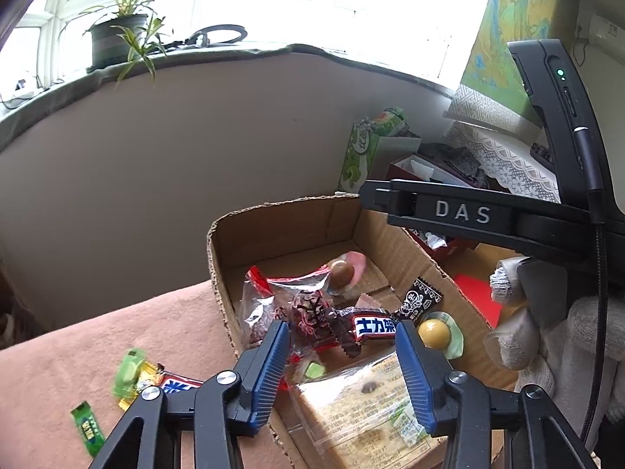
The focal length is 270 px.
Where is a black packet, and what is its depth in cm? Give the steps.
Pixel: (418, 298)
Edge pixels: (404, 295), (426, 312)
Span in the image = √((426 − 404)² + (312 − 295)²) = 28 px
True span ≈ 2.5 cm
Distance from the camera = focal length × true span / span in the image = 270 × 2.5 / 28 = 24.1 cm
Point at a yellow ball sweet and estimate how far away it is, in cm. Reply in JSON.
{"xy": [434, 332], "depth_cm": 21.2}
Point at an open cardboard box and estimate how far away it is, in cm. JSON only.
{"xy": [278, 229], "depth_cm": 25.0}
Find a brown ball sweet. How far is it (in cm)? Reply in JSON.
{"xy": [341, 272], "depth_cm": 25.0}
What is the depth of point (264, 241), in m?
0.25
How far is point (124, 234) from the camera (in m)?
0.50
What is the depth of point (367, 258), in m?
0.29
